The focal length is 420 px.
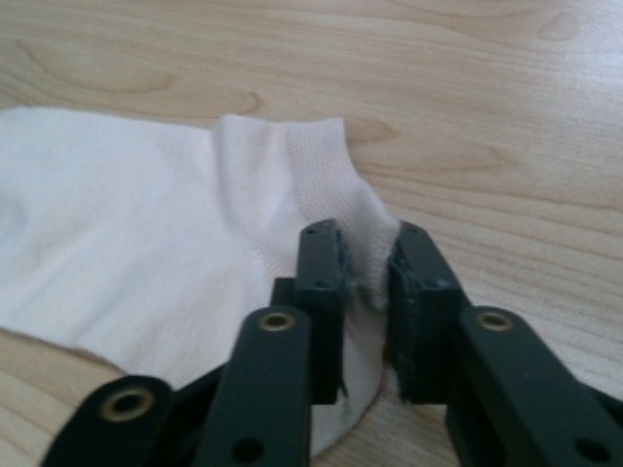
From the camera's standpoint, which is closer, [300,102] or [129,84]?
[300,102]

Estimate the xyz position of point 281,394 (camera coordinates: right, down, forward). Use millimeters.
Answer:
(-4, 21, 55)

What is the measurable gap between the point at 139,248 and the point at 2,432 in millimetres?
63

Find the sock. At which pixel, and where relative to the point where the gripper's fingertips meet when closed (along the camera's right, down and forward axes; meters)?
(109, 224), offset (-0.071, -0.009, 0.012)

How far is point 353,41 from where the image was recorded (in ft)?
0.514

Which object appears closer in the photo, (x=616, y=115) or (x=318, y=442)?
(x=318, y=442)

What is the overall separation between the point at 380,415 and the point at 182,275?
0.186 feet

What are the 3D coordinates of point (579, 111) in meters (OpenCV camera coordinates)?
(0.080, -0.036, 0.123)

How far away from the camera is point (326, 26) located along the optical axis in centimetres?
16.4

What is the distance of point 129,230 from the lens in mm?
121

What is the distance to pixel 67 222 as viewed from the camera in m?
0.127

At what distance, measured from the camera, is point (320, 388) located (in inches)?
2.94

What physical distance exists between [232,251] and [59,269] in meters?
0.053

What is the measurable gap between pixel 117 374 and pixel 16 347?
0.054 m

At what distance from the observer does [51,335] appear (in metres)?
0.121

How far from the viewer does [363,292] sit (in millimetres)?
91

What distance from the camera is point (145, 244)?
11.6 centimetres

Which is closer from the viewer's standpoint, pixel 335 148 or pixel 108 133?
pixel 335 148
